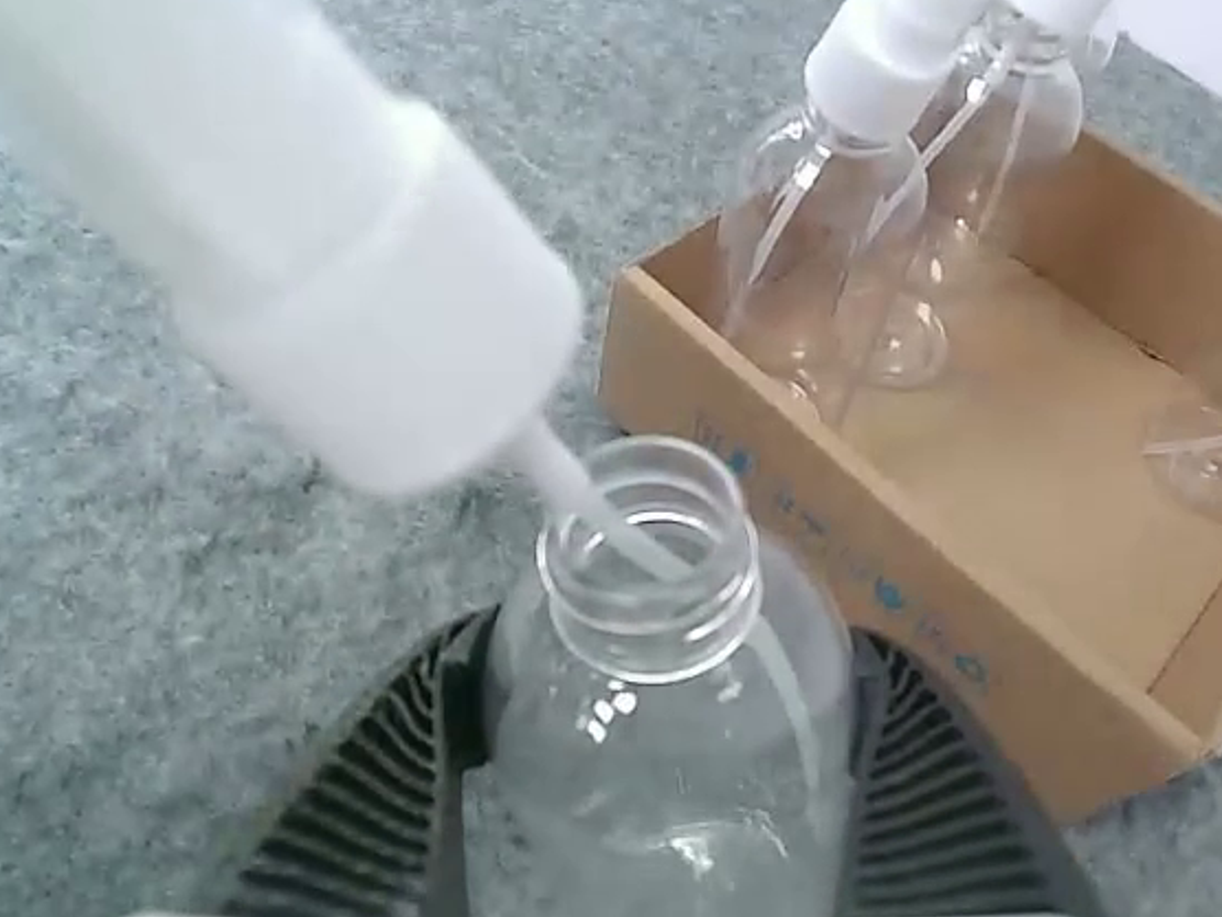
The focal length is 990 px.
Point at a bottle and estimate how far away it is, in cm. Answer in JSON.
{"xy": [669, 715], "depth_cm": 10.2}
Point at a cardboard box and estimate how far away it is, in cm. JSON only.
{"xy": [983, 520], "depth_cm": 27.4}
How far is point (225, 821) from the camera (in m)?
0.200
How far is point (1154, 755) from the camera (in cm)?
18.4
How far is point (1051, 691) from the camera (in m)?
0.193
